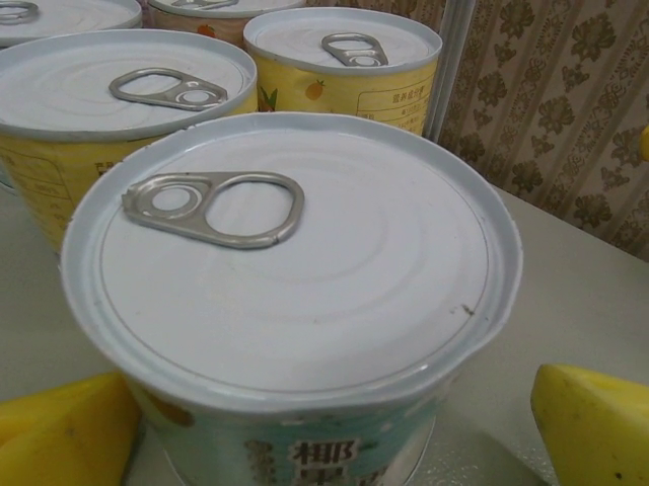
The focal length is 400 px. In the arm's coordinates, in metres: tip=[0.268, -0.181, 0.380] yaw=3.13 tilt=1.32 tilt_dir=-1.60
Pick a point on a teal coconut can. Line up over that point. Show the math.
Teal coconut can: pixel (294, 263)
Where the gripper would land: (335, 387)
Offset right in the image ≈ -0.010 m
Offset up in the image ≈ -0.004 m
Image right, in the arm's axes = (cos(yaw), sin(yaw)) = (cos(3.13), sin(3.13)) = (-1.000, 0.012)
Image up, in the arm's axes = (-sin(yaw), cos(yaw)) = (-0.012, -1.000)
Move = offset right * image right + offset up * image up = -0.010 * (-1.000, 0.012) + (-0.004) * (-0.012, -1.000) = (0.010, 0.004) m
Goal = tip + move = (0.268, -0.181) + (0.010, 0.004) = (0.278, -0.177) m
Length of the move = sqrt(0.010^2 + 0.004^2) = 0.011 m
Lined up before moving (within 0.02 m)? 0.011 < 0.02, so yes
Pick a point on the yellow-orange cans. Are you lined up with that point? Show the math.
Yellow-orange cans: pixel (122, 111)
Where the gripper would land: (335, 387)
Offset right in the image ≈ -0.056 m
Offset up in the image ≈ 0.046 m
Image right, in the arm's axes = (cos(yaw), sin(yaw)) = (cos(3.13), sin(3.13)) = (-1.000, 0.012)
Image up, in the arm's axes = (-sin(yaw), cos(yaw)) = (-0.012, -1.000)
Move = offset right * image right + offset up * image up = -0.056 * (-1.000, 0.012) + 0.046 * (-0.012, -1.000) = (0.055, -0.047) m
Goal = tip + move = (0.268, -0.181) + (0.055, -0.047) = (0.323, -0.228) m
Length of the move = sqrt(0.055^2 + (-0.047)^2) = 0.072 m
Lined up (within 0.02 m)? 0.072 >= 0.02, so no
